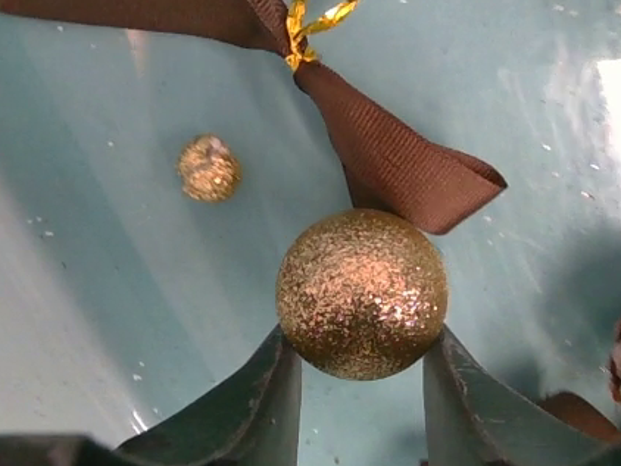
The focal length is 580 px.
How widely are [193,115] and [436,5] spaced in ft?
0.207

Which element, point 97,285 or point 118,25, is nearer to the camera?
point 118,25

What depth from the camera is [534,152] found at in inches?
5.48

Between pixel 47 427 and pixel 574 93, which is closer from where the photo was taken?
pixel 574 93

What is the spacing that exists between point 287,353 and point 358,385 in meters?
0.052

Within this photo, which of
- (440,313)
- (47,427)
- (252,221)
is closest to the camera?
(440,313)

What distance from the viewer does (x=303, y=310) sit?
122 millimetres

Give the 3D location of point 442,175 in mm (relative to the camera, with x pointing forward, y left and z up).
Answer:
(131, -30, 13)

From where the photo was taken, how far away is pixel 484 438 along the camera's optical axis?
2.89 inches

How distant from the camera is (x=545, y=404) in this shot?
0.154m

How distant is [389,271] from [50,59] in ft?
0.312

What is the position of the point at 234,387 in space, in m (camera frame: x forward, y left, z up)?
(0.101, 0.013, -0.027)

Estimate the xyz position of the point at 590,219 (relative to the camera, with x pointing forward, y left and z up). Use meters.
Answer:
(0.143, -0.073, 0.004)

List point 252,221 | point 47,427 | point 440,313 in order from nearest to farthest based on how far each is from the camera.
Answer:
1. point 440,313
2. point 252,221
3. point 47,427

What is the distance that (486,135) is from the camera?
13.9 centimetres

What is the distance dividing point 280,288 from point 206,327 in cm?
4.2

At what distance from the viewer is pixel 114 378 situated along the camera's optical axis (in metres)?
0.165

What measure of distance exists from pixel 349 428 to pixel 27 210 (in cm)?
10.7

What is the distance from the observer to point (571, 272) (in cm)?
14.8

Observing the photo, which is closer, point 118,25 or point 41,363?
point 118,25

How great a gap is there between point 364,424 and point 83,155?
0.108 m

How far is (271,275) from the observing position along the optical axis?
0.516 ft

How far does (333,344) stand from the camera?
0.121 meters
